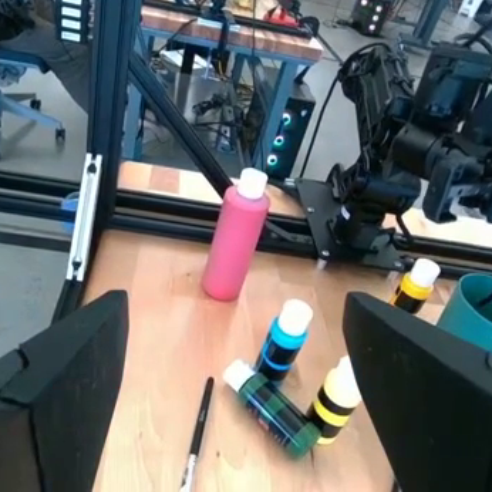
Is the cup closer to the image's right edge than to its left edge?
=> yes
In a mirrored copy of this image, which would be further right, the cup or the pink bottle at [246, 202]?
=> the pink bottle
